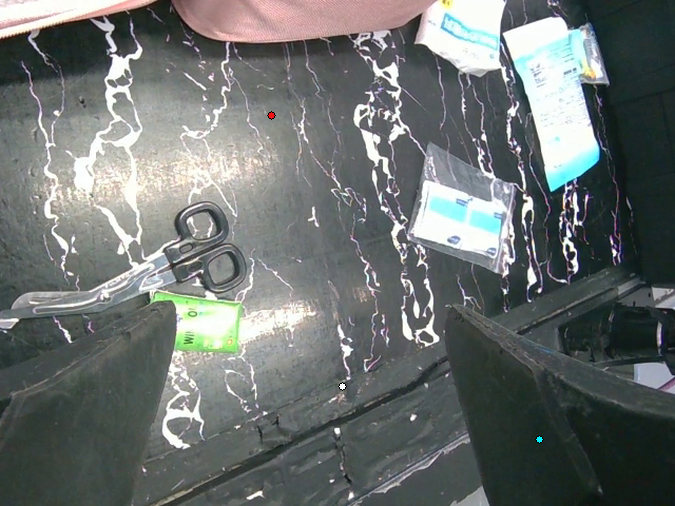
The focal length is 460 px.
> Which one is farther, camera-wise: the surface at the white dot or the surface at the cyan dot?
the surface at the white dot
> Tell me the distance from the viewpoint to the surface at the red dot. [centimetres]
33.6 cm
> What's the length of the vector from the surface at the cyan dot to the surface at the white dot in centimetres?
28.2 cm
